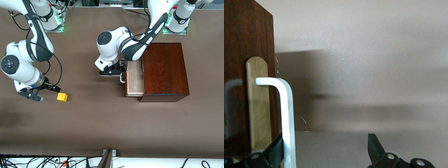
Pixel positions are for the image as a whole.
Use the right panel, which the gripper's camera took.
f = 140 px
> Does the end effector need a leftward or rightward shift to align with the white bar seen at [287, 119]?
Left.
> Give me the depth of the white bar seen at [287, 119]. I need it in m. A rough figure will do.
About 0.13 m.
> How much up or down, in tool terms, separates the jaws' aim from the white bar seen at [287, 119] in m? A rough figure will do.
Up: 0.03 m.
